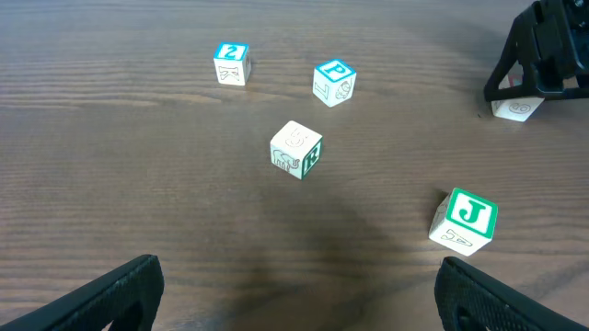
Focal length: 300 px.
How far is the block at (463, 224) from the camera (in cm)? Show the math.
True size ≈ 4.0 cm
Edge pixels: (453, 249), (477, 196)
Size in pixels = sqrt((477 - 453)^2 + (249 - 196)^2) = 58 px
Distance from the camera = focal length * true size / size in pixels = 300 * 4.0 / 58 = 20.7 cm
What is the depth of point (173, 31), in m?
0.37
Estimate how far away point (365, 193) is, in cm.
23.9
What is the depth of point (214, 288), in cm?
19.3
